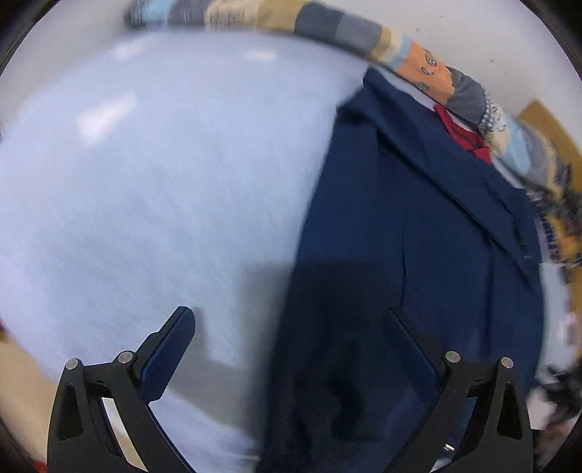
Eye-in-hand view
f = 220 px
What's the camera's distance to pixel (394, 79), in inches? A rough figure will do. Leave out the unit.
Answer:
17
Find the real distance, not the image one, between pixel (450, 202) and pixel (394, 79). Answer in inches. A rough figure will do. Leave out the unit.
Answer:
18
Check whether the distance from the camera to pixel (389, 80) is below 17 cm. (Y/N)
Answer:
N
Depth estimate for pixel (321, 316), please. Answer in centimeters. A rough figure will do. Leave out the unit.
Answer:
14
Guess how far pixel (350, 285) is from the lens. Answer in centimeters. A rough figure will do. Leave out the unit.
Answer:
15
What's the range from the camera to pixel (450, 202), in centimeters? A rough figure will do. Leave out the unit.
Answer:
23
